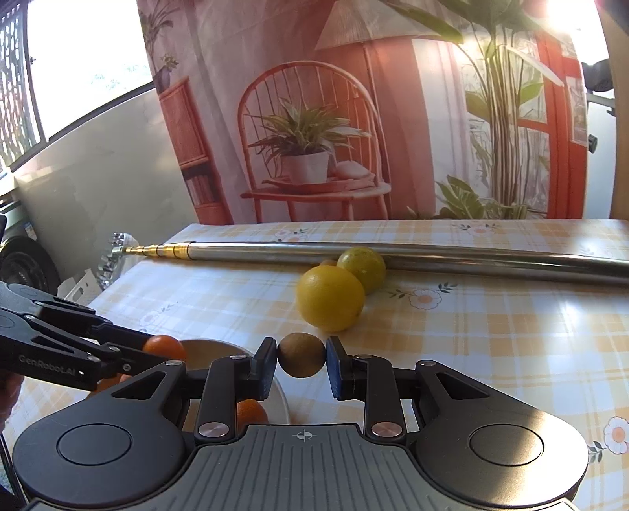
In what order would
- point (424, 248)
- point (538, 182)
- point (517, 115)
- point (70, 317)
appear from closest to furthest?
1. point (70, 317)
2. point (424, 248)
3. point (517, 115)
4. point (538, 182)

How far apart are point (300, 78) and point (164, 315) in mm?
614

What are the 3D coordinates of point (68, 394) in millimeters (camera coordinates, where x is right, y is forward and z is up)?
(-273, 241, -138)

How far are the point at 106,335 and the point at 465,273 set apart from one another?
0.33 meters

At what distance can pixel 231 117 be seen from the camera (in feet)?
2.46

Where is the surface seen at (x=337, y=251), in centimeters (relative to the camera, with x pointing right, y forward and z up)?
(3.8, 32.2, 2.6)

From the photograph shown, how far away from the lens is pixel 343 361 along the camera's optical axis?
0.10 meters

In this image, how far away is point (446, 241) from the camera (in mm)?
334

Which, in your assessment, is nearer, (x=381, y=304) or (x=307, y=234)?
(x=381, y=304)

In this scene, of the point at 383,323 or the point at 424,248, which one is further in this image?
the point at 424,248

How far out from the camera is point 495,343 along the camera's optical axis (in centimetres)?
19.0

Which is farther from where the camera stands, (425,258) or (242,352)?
(425,258)

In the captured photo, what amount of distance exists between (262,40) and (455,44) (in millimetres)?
464

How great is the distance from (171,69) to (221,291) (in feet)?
2.83

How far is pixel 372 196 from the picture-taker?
710 millimetres

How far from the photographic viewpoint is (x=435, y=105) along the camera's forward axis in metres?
0.50

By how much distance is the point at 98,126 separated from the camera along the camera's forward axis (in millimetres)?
954

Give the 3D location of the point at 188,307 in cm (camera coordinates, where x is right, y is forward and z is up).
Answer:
(-14.0, 34.2, -3.9)

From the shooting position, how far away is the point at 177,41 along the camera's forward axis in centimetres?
64.7

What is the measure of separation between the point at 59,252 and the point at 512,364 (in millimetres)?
1706

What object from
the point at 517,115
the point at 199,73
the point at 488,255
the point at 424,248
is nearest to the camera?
the point at 488,255

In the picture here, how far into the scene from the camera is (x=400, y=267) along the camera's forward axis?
29.3 cm

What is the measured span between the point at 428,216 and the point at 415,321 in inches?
20.32
